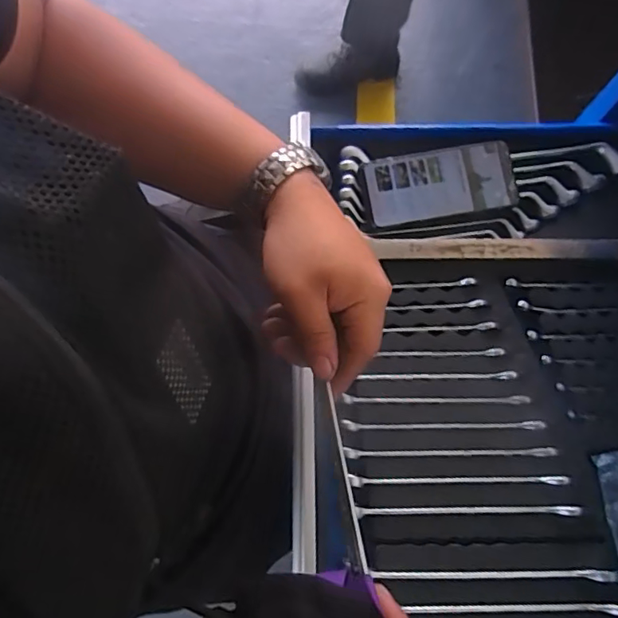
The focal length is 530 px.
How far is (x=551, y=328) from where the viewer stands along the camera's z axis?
1.819ft

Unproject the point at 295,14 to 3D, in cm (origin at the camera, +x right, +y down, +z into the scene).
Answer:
(-4.1, -87.5, 158.0)

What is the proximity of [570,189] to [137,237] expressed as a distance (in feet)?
1.710

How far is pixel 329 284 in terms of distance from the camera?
12.66 inches

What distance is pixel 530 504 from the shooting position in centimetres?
51.2

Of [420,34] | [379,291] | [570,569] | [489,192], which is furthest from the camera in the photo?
[420,34]

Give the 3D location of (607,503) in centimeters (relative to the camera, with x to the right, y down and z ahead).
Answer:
(28.2, 18.4, 50.2)

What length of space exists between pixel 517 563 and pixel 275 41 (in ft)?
4.928

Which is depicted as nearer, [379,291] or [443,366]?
[379,291]

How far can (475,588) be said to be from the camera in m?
0.496

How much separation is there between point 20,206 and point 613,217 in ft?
1.934

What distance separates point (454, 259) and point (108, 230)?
422mm

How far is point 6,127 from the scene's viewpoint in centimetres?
19.0

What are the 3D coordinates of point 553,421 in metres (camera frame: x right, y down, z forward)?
(0.241, 0.111, 0.525)

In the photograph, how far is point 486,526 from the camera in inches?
20.11

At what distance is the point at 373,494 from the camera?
515mm

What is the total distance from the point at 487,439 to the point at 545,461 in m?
0.056

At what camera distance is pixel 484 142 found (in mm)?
582

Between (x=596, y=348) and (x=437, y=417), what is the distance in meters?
0.183

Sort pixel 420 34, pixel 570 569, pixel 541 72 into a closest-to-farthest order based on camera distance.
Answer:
pixel 570 569, pixel 541 72, pixel 420 34

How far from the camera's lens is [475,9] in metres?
1.576

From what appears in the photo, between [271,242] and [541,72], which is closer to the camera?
[271,242]

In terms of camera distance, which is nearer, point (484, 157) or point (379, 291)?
point (379, 291)
